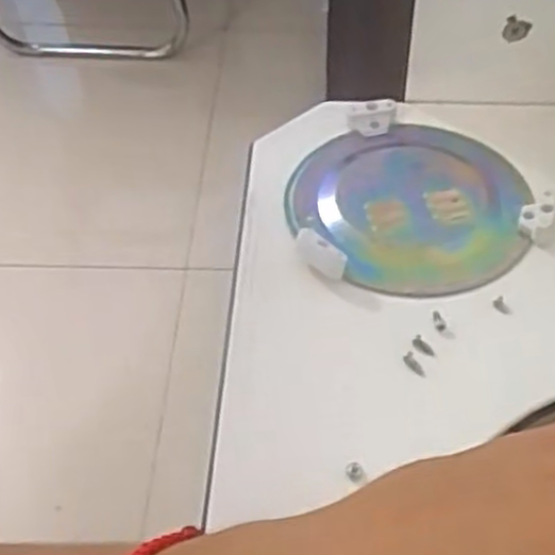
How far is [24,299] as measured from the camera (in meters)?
1.42

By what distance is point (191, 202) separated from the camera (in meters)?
2.03

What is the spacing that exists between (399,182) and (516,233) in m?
0.08

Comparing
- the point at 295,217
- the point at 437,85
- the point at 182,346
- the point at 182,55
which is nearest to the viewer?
the point at 295,217

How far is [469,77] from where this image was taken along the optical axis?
0.56 m

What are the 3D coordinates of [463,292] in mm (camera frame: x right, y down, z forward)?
(106, 9, 460)

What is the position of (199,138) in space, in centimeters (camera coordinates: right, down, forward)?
(-18.4, -32.8, 193.7)

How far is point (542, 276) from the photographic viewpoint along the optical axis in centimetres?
46.5

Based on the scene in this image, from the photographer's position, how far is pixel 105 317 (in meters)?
1.40

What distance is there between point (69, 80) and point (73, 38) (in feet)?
0.53

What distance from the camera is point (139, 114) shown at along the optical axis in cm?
193.6

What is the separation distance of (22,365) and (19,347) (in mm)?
31

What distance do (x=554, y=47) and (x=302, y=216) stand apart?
21.3cm

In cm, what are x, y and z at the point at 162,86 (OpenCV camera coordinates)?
(-26.1, -43.4, 186.9)

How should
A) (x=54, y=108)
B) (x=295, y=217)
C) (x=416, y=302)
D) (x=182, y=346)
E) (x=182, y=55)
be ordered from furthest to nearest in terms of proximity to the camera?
(x=54, y=108), (x=182, y=55), (x=182, y=346), (x=295, y=217), (x=416, y=302)

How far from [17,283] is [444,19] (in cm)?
105.7

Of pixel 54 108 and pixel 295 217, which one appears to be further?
pixel 54 108

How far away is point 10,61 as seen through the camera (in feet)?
6.21

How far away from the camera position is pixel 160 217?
81.61 inches

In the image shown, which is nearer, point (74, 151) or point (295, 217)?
point (295, 217)

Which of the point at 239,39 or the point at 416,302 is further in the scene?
the point at 239,39

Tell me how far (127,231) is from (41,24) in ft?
1.78

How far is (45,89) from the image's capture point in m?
1.94
